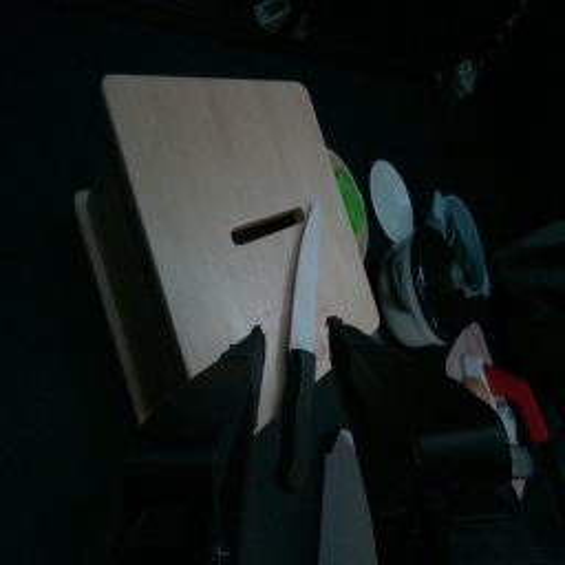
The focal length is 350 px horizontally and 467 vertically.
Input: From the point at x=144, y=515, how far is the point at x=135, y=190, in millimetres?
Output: 128 mm.
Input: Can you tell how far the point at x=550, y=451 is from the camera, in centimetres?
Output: 64.4 cm.
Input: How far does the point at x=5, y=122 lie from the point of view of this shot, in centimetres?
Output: 23.3 cm.
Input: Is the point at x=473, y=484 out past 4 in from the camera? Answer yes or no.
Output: No.
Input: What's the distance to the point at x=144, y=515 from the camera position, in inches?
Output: 2.7 in.
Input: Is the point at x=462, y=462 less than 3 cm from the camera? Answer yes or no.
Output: No.
